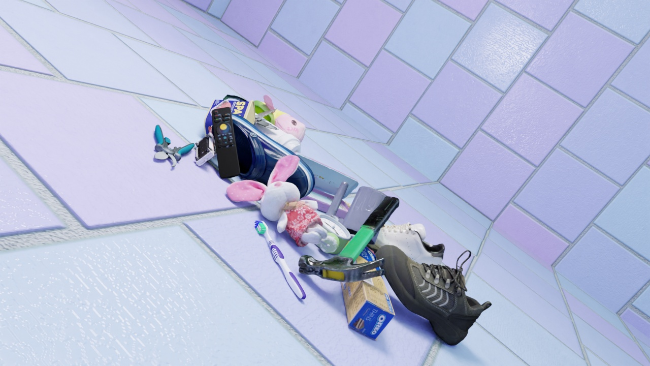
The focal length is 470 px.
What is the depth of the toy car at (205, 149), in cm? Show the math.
Edges: (211, 133), (197, 165)
Physical size across the view ≈ 7.1 cm
Apparent size = √((211 - 197)² + (165 - 133)²) = 35 px
Depth = focal length × physical size / apparent size = 470 × 7.1 / 35 = 95.3 cm
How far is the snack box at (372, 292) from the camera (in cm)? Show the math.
Edges: (357, 259), (381, 332)
Physical size across the view ≈ 13.0 cm
Apparent size = √((381 - 357)² + (332 - 259)²) = 77 px
Depth = focal length × physical size / apparent size = 470 × 13.0 / 77 = 79.4 cm
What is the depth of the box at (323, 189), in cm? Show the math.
Edges: (296, 154), (358, 183)
Physical size across the view ≈ 16.0 cm
Apparent size = √((358 - 296)² + (183 - 154)²) = 68 px
Depth = focal length × physical size / apparent size = 470 × 16.0 / 68 = 110.6 cm
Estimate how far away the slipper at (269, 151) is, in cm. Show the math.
Edges: (232, 124), (314, 182)
Physical size across the view ≈ 20.8 cm
Apparent size = √((314 - 232)² + (182 - 124)²) = 100 px
Depth = focal length × physical size / apparent size = 470 × 20.8 / 100 = 97.8 cm
